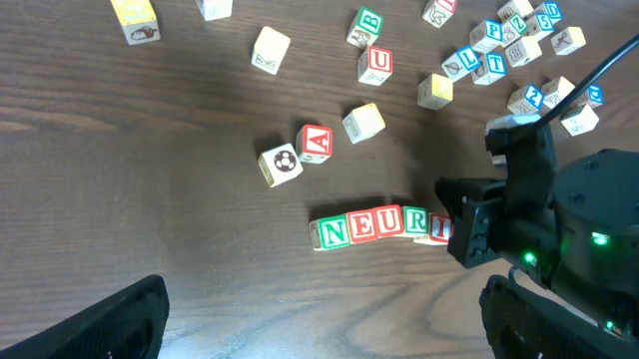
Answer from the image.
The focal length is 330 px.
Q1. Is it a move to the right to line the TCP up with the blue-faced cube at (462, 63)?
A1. yes

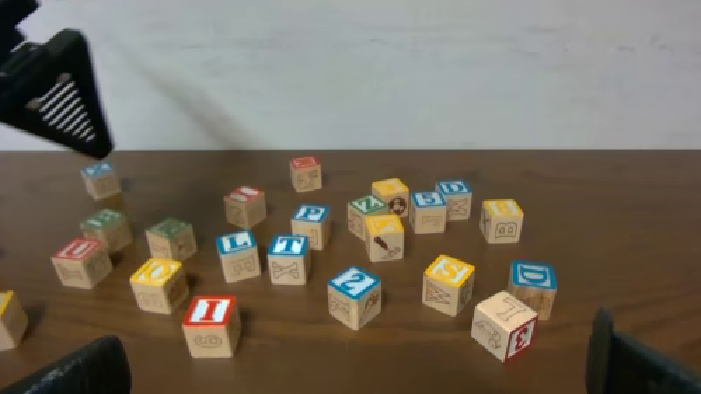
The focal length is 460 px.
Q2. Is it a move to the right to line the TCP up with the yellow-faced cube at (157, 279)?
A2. no

